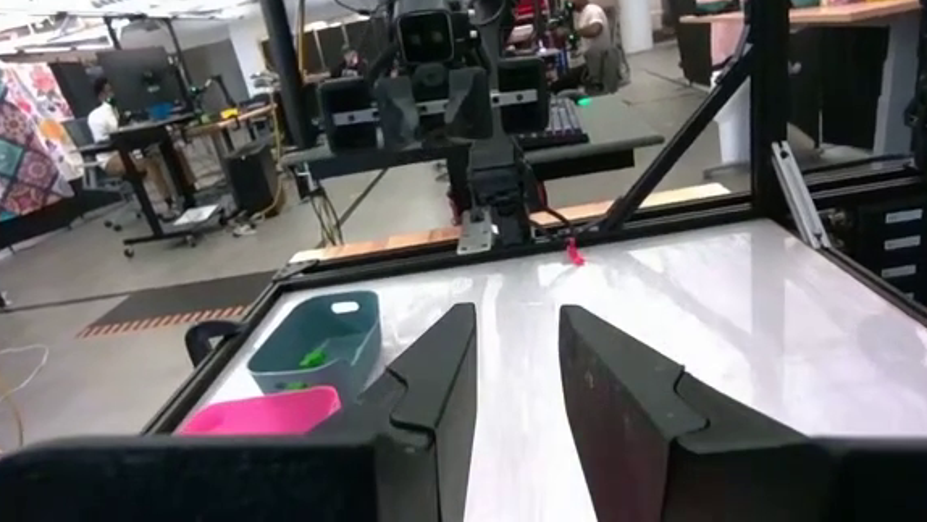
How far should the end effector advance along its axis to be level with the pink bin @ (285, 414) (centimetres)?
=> 26.2 cm
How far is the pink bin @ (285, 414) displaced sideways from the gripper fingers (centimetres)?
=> 16.7 cm to the left
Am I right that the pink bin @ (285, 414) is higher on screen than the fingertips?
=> No
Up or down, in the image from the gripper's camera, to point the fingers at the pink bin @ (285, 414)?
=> Down
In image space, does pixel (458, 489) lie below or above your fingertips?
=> Below
